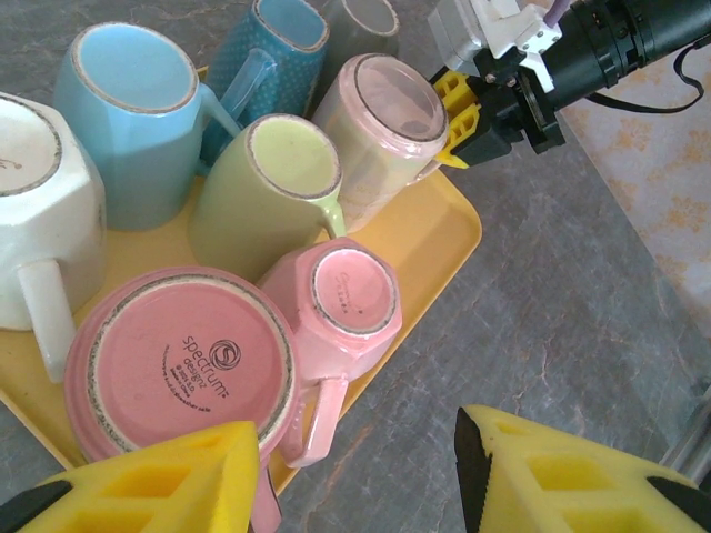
### Scanning this photo from bottom to top, which do you reach first, the light blue mug at <284, 28> or the green mug at <268, 200>?
the green mug

### From the camera's view, which way should the gripper move to reach the green mug at <268, 200>: left or right?
left

### Which side edge of the image is the pink mug at <183, 352> close to, left or right?
left

### Which statement about distance from the camera is false: the light blue mug at <284, 28> is nearer or the pink mug at <183, 352> is nearer?
the light blue mug is nearer

### Would the pink mug at <183, 352> be on the right or left hand side of a person looking over the camera's shoulder?
left

